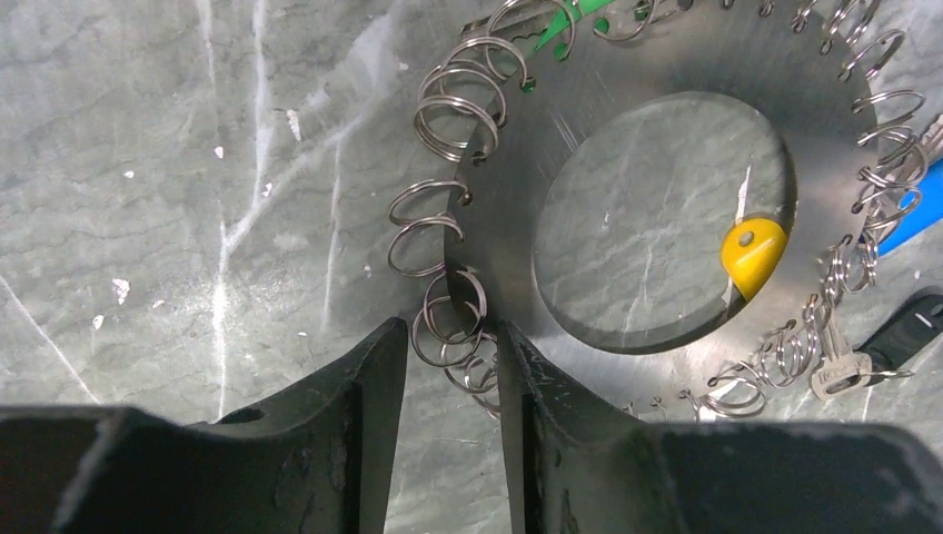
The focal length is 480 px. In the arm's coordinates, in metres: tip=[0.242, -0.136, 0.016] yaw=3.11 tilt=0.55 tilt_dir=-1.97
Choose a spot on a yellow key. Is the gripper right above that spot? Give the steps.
Yellow key: pixel (754, 241)
Going straight down, the gripper lands at: (447, 316)
Gap right in the image ≈ 0.106 m
Gap up in the image ≈ 0.021 m
Image right, in the arm's axes = (cos(yaw), sin(yaw)) = (cos(3.11), sin(3.11)) = (-1.000, 0.032)
Image up, in the arm's axes = (-sin(yaw), cos(yaw)) = (-0.032, -1.000)
Move = gap right × image right + gap up × image up = 0.106 × (-1.000, 0.032) + 0.021 × (-0.032, -1.000) = (-0.107, -0.018) m
Target = tip + move = (0.242, -0.136) + (-0.107, -0.018) = (0.135, -0.154) m
Distance to move = √((-0.107)² + (-0.018)²) = 0.109 m
Lined up (within 0.02 m)? 0.109 ≥ 0.02, so no
